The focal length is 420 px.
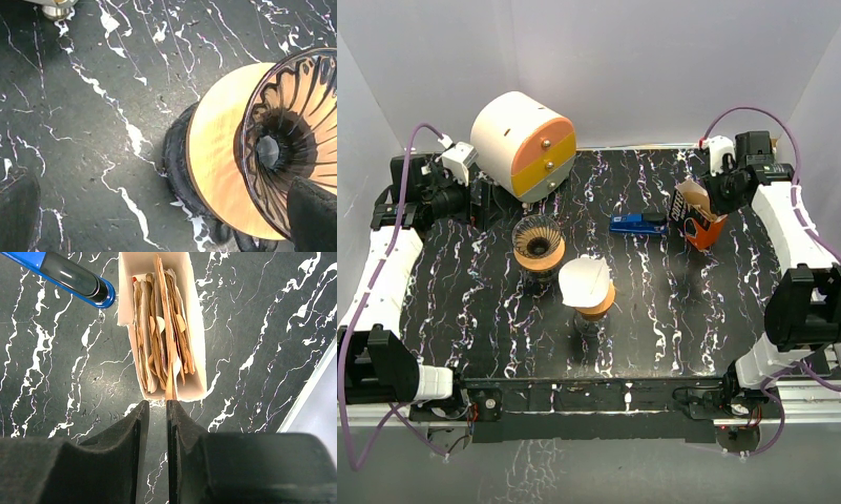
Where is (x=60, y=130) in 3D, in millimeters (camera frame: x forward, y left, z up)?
(365, 94, -4)

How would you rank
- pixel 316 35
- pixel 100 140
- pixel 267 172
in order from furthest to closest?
1. pixel 316 35
2. pixel 100 140
3. pixel 267 172

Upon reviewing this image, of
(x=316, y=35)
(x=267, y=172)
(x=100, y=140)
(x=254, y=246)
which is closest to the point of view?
(x=267, y=172)

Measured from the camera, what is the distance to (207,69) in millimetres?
398

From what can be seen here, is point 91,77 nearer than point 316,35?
Yes

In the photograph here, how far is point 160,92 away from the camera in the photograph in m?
0.39

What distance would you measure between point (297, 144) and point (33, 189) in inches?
7.83

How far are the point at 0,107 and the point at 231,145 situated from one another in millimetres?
205

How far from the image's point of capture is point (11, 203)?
0.405ft

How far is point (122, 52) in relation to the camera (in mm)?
386

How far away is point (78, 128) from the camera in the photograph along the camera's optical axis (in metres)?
0.37

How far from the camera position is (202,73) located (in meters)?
0.40

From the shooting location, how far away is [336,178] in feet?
0.90

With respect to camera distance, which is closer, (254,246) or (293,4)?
(254,246)

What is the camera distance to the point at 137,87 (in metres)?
0.38

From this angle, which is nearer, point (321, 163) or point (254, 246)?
point (321, 163)

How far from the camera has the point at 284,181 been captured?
0.908ft

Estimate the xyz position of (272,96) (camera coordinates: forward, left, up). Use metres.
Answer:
(0.235, -0.058, 0.016)

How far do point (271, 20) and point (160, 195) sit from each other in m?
0.20

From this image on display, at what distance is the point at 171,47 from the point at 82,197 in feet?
0.52

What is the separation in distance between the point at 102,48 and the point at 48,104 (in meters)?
0.07

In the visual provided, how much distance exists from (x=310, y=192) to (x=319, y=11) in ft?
1.16

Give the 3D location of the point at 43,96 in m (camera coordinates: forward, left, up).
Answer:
(0.367, 0.110, 0.026)
